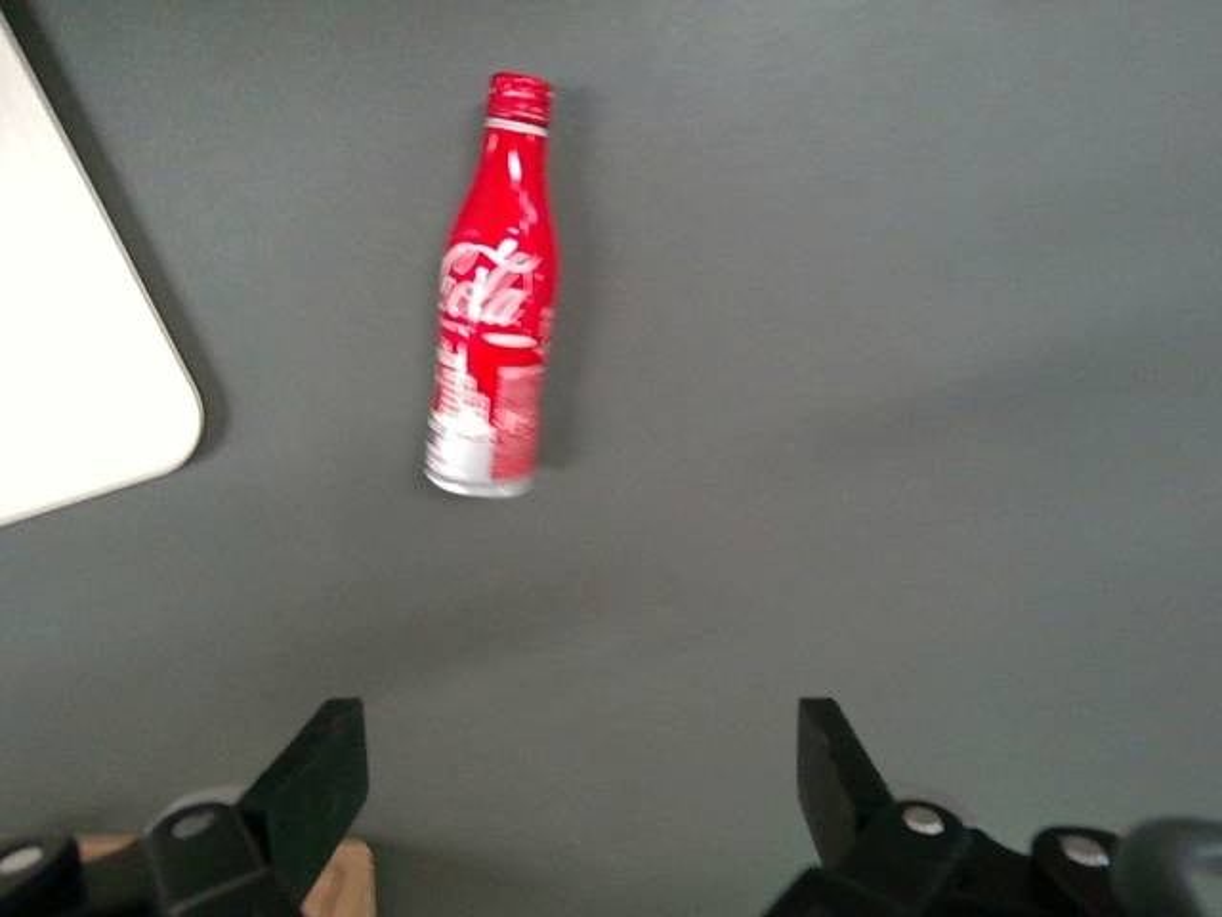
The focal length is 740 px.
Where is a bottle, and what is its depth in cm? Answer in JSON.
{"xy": [499, 266], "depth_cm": 31.5}
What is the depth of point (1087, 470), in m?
0.426
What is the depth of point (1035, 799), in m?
0.499
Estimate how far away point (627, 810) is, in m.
0.476
